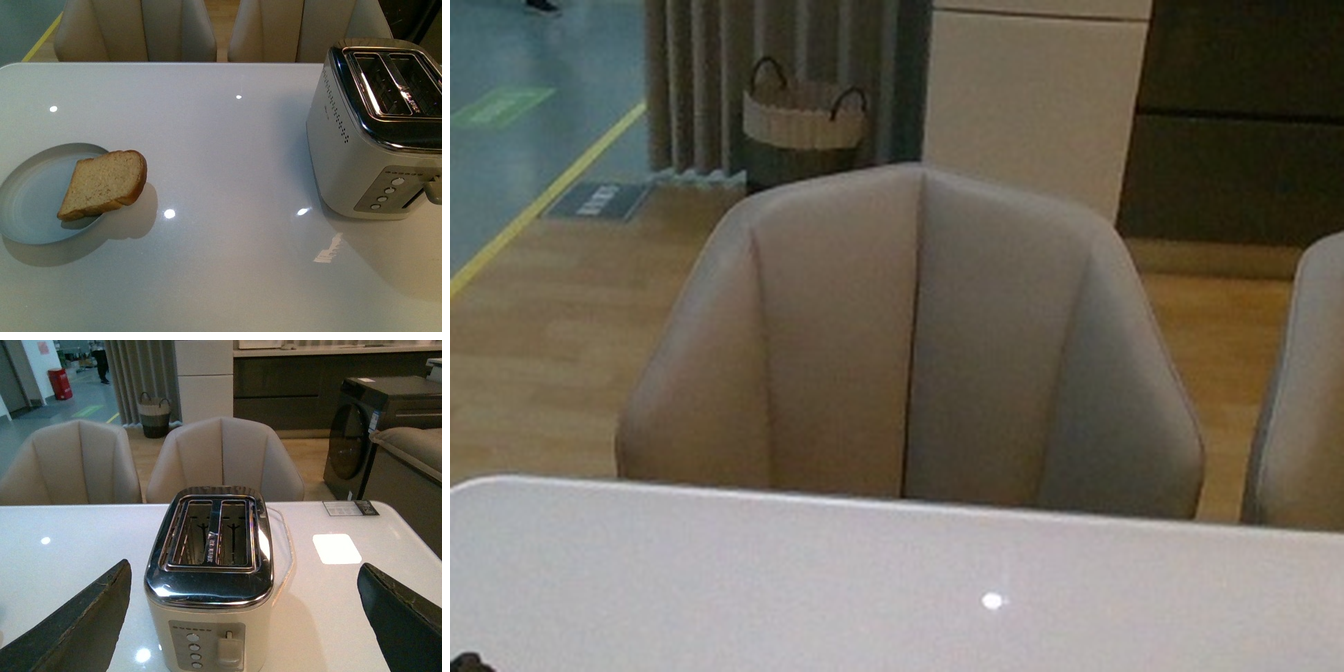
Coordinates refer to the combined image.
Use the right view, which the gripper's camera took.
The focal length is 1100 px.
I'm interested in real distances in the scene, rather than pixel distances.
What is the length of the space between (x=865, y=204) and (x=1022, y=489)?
270mm

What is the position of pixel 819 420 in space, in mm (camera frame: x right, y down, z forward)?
(-66, 72, 920)

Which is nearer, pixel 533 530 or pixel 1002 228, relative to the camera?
pixel 533 530

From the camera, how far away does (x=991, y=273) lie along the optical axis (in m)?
0.91

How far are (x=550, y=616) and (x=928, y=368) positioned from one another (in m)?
0.38

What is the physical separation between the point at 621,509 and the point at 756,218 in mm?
259

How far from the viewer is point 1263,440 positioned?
876mm

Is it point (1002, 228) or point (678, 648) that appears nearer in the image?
point (678, 648)

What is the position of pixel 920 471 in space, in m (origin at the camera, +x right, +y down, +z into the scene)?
(0.020, 0.116, 0.939)

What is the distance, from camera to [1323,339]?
34.99 inches

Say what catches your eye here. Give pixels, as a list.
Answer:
- wicker basket (804,119)

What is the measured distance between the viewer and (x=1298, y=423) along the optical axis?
865 millimetres

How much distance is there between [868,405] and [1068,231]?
21.6cm

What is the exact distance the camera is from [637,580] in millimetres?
722

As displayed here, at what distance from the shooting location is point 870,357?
0.92 metres

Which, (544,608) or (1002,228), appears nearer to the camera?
(544,608)

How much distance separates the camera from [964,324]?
3.004 feet

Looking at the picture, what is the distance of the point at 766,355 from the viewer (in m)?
0.91
